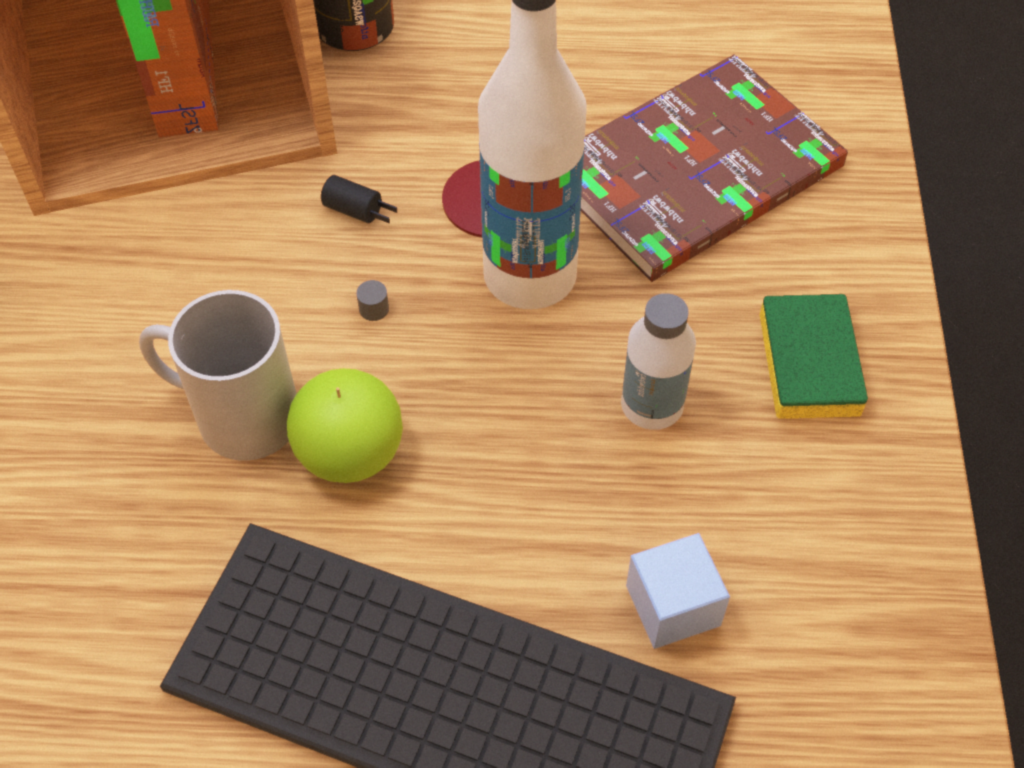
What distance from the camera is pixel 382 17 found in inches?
48.16

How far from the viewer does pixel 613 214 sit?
1109 millimetres

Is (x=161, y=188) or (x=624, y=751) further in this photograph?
(x=161, y=188)

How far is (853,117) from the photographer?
119.5 cm

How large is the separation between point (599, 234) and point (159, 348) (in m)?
0.367

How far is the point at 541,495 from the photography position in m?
0.986

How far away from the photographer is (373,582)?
0.932m

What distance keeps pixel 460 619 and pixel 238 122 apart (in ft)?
1.670

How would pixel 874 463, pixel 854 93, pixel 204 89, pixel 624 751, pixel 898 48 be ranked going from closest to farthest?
pixel 624 751 < pixel 874 463 < pixel 204 89 < pixel 854 93 < pixel 898 48

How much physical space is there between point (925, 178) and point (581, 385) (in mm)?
1519

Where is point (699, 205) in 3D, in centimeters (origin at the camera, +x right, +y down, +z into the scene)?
(15.5, -14.7, 111.4)

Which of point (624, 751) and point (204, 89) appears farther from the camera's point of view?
point (204, 89)

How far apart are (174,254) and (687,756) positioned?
0.576 m

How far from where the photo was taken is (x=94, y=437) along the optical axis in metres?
1.014

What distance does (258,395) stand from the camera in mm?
942

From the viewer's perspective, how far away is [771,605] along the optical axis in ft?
3.074

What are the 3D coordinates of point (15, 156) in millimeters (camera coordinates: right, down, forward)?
(-396, -181, 1076)
